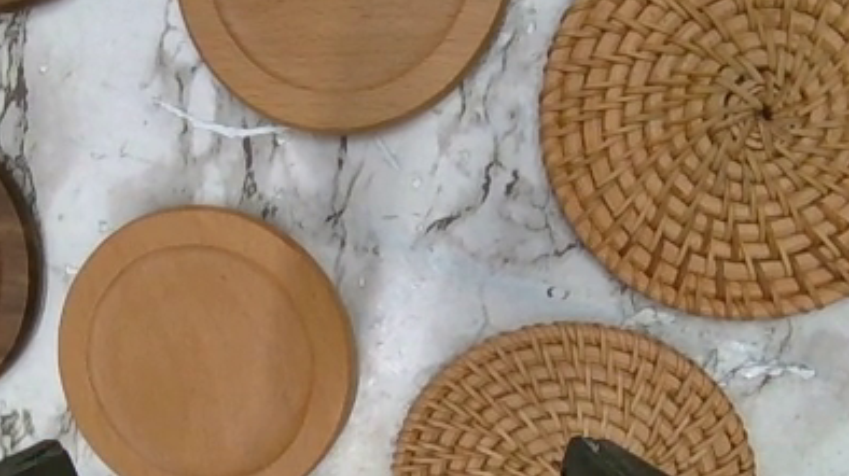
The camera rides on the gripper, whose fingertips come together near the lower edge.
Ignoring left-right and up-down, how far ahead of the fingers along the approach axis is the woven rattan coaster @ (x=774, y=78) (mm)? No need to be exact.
102 millimetres
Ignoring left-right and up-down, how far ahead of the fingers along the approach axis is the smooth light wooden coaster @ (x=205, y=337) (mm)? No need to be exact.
79 millimetres
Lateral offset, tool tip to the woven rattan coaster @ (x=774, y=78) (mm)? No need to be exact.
right 110 millimetres
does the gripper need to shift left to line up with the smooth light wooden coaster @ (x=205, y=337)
yes
